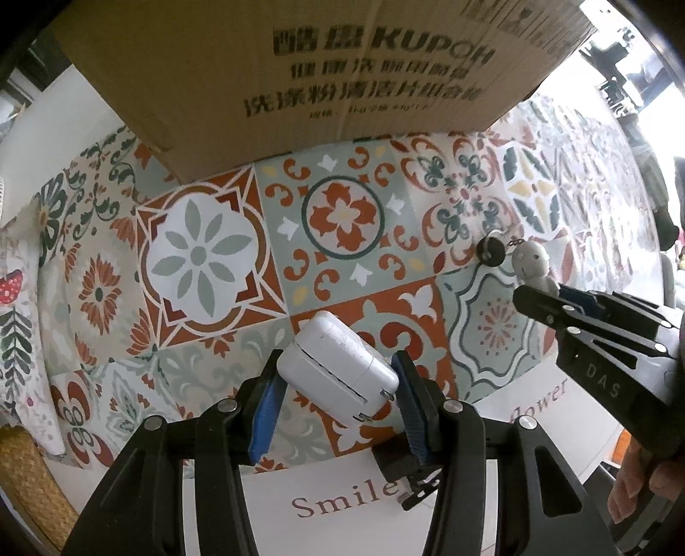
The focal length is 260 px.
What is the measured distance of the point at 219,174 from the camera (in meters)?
0.147

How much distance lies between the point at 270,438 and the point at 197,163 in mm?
144

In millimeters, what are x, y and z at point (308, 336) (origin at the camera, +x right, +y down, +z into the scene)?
(-11, 16, 92)

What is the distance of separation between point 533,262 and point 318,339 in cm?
14.1

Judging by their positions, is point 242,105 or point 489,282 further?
point 489,282

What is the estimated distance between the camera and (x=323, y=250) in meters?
0.155

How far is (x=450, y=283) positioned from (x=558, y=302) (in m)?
0.074

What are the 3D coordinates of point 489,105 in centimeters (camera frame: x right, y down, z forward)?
(10.1, -12.5, 12.4)

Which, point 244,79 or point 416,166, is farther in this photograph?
point 416,166

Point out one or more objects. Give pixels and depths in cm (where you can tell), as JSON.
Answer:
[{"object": "white power adapter", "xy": [338, 369], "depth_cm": 9.2}, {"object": "figurine", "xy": [532, 263], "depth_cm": 13.4}, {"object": "large brown cardboard box", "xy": [325, 73], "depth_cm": 8.4}, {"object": "woven basket", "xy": [25, 478]}]

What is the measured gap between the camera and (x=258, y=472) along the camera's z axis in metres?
0.146

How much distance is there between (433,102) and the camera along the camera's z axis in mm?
119

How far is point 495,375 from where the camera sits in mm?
169

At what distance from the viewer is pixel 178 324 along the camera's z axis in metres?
0.142

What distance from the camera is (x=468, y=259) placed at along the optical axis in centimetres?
16.7

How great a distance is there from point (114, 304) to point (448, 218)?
24.3cm

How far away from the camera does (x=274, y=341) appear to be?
0.150 m

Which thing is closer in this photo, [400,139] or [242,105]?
[242,105]
